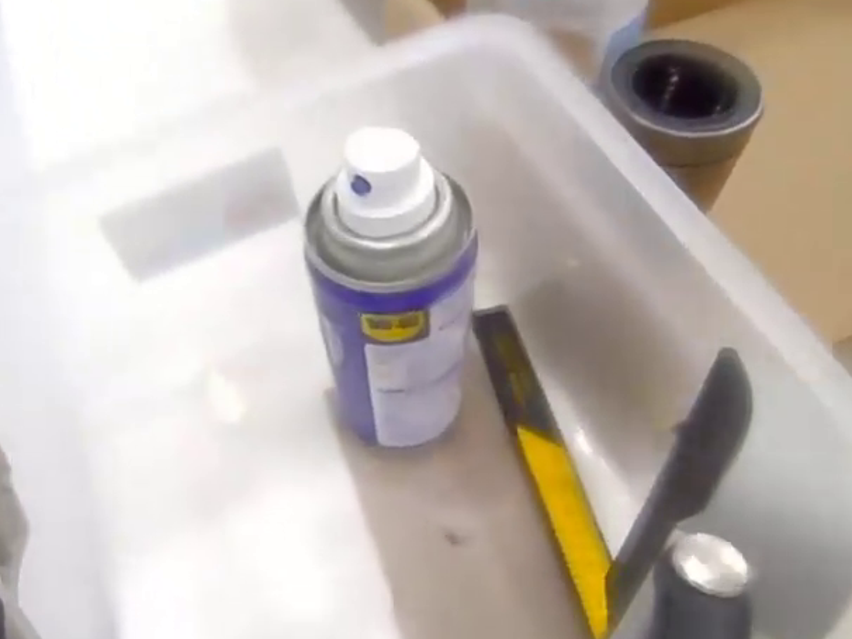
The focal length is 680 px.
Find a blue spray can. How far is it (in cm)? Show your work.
Location: (388, 306)
Edges: (311, 288), (473, 288)
Span in pixels = 473 − 311 = 162 px
Actual span ≈ 4.1 cm
Distance = focal length × actual span / span in pixels = 680 × 4.1 / 162 = 17.2 cm
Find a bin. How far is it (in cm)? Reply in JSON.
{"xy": [769, 327], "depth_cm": 14.0}
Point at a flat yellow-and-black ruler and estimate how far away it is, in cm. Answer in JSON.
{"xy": [550, 472], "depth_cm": 22.1}
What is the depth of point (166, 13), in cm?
38.8
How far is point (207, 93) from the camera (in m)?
0.347
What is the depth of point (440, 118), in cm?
21.2
